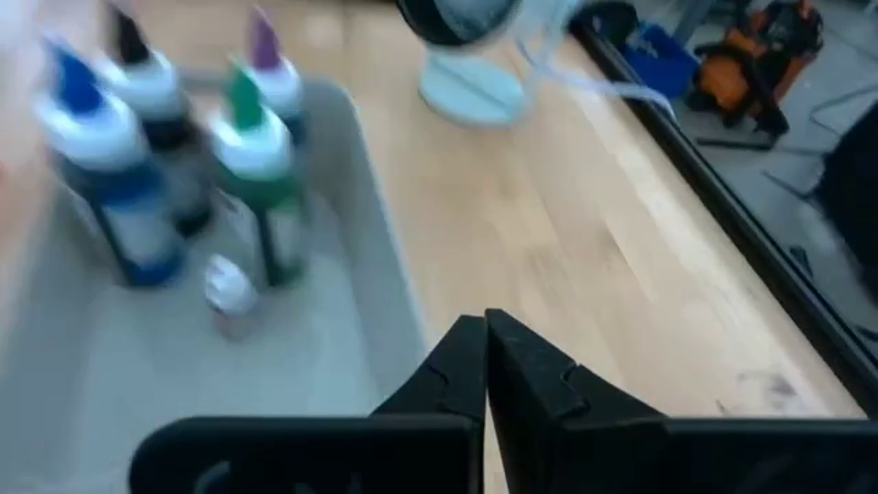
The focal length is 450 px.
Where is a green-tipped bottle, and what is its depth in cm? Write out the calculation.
Location: (264, 192)
Endpoints: (218, 184), (294, 166)
Size in the image = √((294 − 218)² + (184 − 166)²) = 78 px
Actual size ≈ 3.2 cm
Depth = focal length × actual size ÷ size in the image = 450 × 3.2 ÷ 78 = 18.5 cm
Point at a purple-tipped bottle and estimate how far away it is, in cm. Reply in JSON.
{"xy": [269, 69], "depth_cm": 19.5}
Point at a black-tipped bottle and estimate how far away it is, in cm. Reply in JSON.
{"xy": [139, 74], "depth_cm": 18.2}
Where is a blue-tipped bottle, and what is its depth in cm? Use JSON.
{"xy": [107, 172], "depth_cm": 16.8}
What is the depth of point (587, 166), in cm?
38.7
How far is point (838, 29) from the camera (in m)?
4.012
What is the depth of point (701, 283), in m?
0.319
